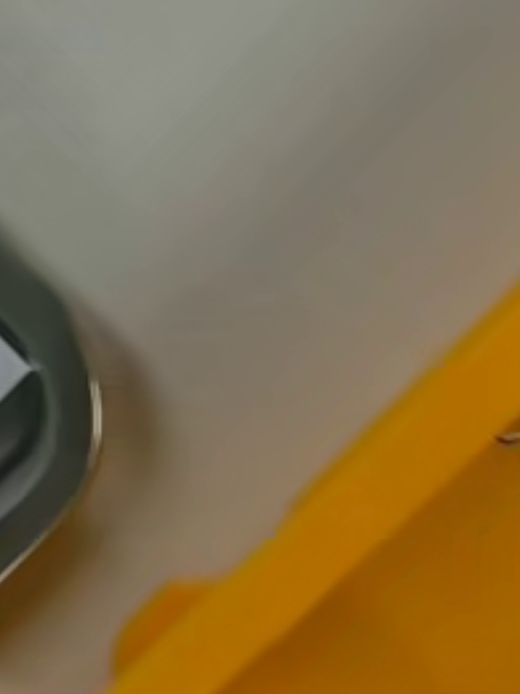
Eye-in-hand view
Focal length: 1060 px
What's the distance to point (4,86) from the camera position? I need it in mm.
Depth: 251 mm.
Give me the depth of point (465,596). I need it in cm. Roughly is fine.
Close to 27 cm.
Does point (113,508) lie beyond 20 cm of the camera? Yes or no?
yes
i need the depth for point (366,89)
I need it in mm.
Maybe 248 mm.
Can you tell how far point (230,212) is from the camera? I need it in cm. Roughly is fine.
Looks like 25 cm.
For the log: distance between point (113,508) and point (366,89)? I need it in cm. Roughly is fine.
The distance is about 12 cm.
